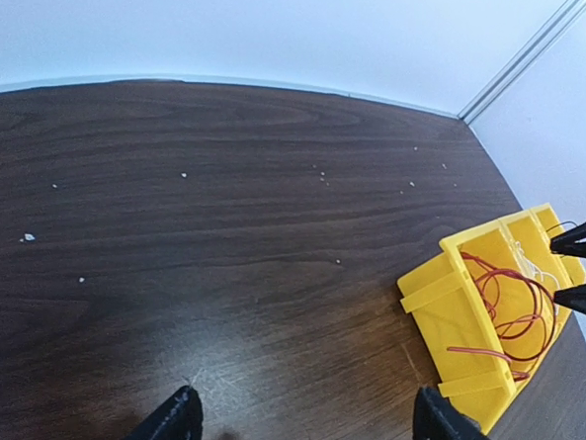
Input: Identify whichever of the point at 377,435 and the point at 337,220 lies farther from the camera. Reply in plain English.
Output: Between the point at 377,435 and the point at 337,220, the object deeper in the scene is the point at 337,220.
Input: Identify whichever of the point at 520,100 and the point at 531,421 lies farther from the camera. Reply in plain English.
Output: Between the point at 520,100 and the point at 531,421, the object deeper in the scene is the point at 520,100.
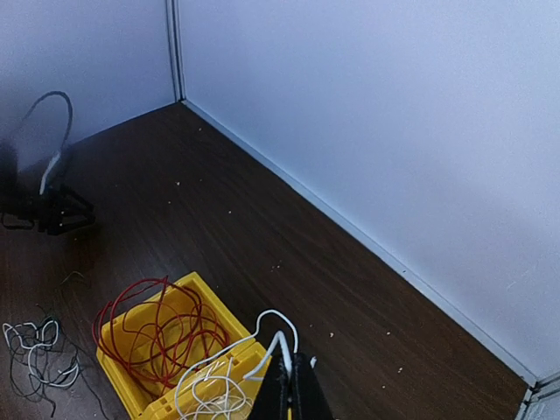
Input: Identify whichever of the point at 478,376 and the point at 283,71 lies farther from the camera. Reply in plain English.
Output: Between the point at 478,376 and the point at 283,71, the object deeper in the scene is the point at 283,71.
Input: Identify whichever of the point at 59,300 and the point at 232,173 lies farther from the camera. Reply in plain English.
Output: Between the point at 59,300 and the point at 232,173, the object deeper in the scene is the point at 232,173.
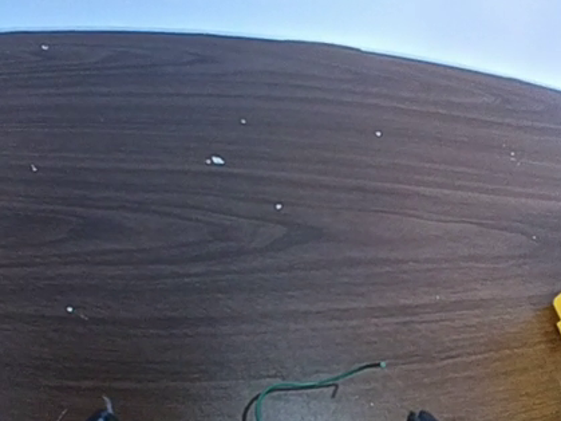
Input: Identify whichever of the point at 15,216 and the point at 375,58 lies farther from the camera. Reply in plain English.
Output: Between the point at 15,216 and the point at 375,58, the object deeper in the scene is the point at 375,58.
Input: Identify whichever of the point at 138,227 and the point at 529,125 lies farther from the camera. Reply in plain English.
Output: Between the point at 138,227 and the point at 529,125, the object deeper in the scene is the point at 529,125.
